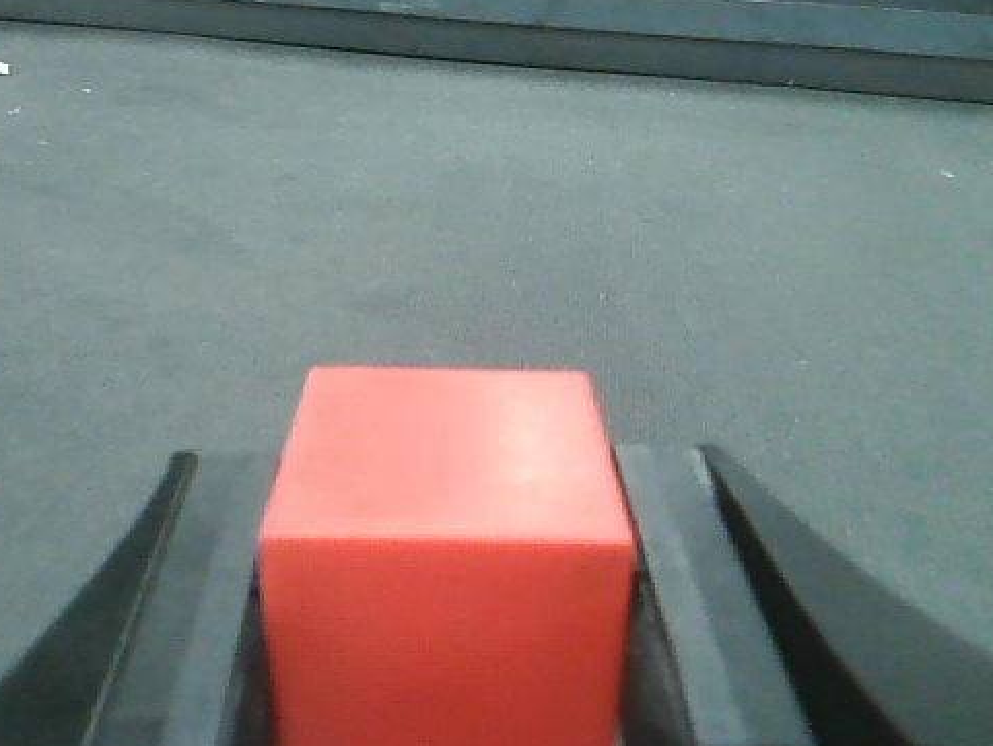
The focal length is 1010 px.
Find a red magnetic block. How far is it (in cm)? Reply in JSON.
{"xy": [448, 536], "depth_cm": 9.2}
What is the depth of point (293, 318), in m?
0.569
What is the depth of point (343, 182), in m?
0.727
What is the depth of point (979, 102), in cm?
89.3
